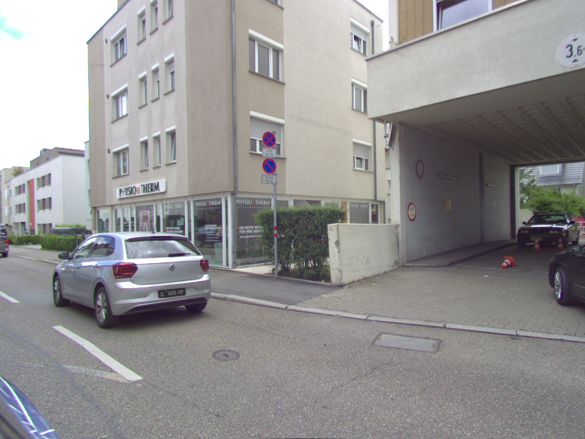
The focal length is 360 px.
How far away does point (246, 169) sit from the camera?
40.8 feet

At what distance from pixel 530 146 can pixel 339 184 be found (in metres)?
7.67

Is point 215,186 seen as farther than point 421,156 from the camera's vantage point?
Yes

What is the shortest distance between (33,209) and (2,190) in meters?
25.2

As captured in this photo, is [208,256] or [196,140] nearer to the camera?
[208,256]

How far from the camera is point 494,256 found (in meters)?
11.8

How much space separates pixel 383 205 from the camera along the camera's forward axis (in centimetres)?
1891

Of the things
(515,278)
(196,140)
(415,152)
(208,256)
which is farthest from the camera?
(196,140)

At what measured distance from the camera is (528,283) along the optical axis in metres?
7.49

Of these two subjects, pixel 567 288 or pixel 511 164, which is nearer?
pixel 567 288

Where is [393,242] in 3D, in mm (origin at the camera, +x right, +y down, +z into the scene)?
(2790, 610, 9961)

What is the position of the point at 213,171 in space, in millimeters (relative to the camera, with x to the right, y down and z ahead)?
(-2687, -1572, 12516)

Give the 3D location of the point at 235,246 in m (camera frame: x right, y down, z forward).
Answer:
(-1.87, 0.86, 12.11)

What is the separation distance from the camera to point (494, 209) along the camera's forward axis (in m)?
16.3

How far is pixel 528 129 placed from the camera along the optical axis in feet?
36.4

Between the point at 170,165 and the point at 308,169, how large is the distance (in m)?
5.49

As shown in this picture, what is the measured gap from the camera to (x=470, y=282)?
7967 millimetres

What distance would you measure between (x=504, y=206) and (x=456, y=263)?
9.57 meters

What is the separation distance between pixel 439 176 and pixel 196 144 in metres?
8.57

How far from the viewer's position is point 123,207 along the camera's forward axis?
18.5 metres

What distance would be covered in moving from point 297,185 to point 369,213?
5446 millimetres

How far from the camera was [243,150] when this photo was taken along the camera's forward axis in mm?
12335

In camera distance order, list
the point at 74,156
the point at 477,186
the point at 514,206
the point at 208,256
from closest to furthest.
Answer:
the point at 208,256 → the point at 477,186 → the point at 514,206 → the point at 74,156
